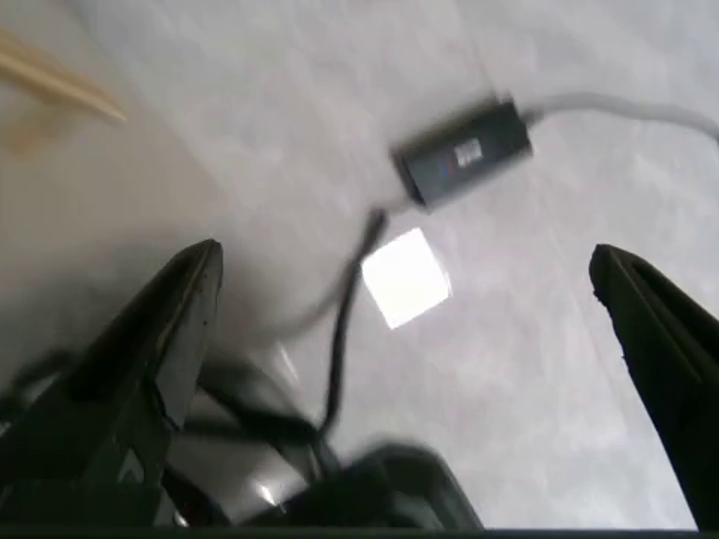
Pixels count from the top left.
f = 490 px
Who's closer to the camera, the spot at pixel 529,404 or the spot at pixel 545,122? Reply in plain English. The nearer one is the spot at pixel 545,122.
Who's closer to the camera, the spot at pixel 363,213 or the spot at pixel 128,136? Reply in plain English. The nearer one is the spot at pixel 128,136.
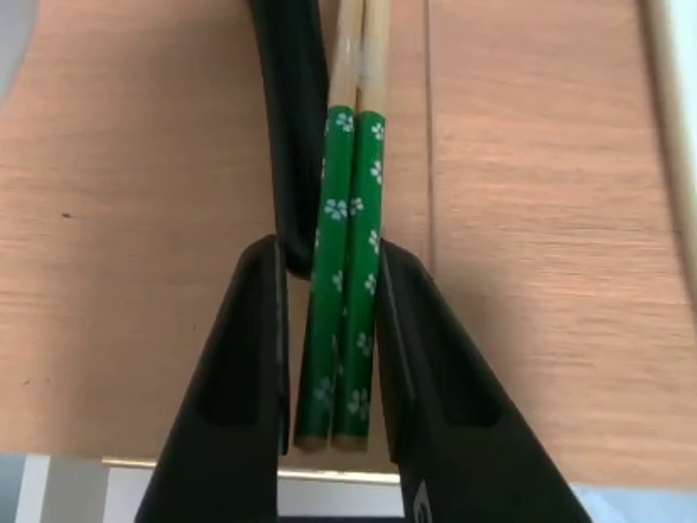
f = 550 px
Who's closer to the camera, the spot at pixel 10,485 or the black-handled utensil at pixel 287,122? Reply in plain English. The nearer one is the black-handled utensil at pixel 287,122.
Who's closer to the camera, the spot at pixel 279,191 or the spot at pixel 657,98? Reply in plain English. The nearer one is the spot at pixel 279,191.
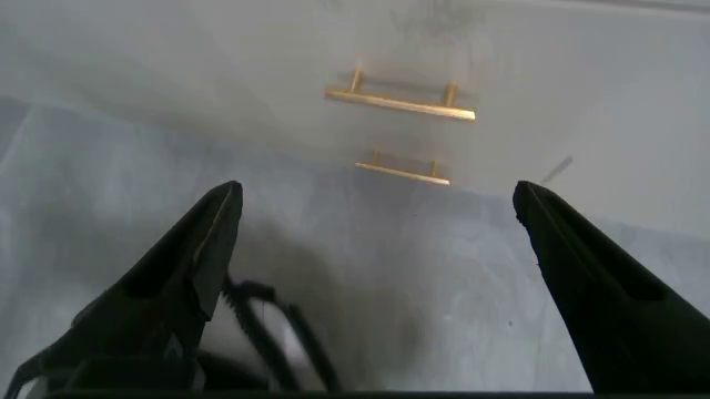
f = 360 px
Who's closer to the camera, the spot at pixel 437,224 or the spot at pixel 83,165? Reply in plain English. The nearer one is the spot at pixel 437,224.
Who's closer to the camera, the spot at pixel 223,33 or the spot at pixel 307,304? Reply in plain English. The nearer one is the spot at pixel 223,33.
